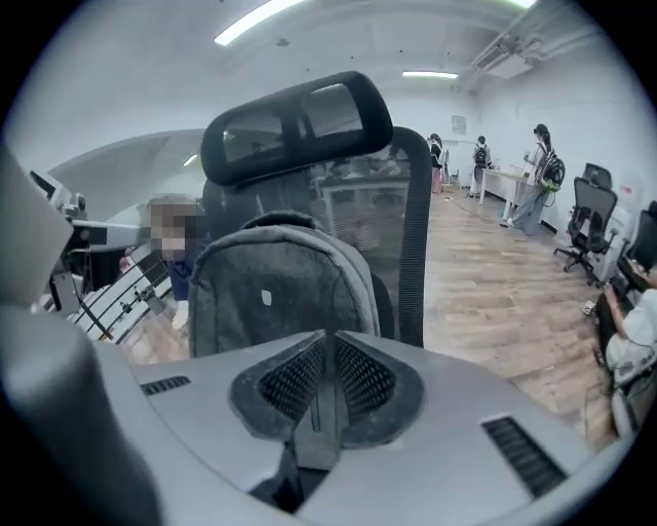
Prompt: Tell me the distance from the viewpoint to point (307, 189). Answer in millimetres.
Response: ~301 millimetres

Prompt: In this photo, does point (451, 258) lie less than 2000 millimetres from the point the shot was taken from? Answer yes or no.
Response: yes

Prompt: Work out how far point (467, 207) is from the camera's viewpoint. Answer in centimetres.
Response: ~266.6 centimetres

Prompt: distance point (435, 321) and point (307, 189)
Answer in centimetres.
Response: ~116.2 centimetres

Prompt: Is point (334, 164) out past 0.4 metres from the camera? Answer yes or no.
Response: no

